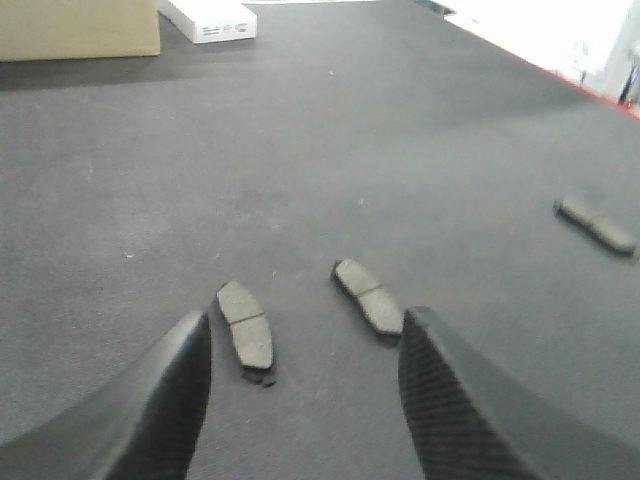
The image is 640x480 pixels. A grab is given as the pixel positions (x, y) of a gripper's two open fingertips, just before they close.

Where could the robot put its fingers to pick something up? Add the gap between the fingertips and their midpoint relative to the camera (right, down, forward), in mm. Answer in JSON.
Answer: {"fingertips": [[216, 338], [276, 321]], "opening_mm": 55, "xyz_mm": [-52, 97, 433]}

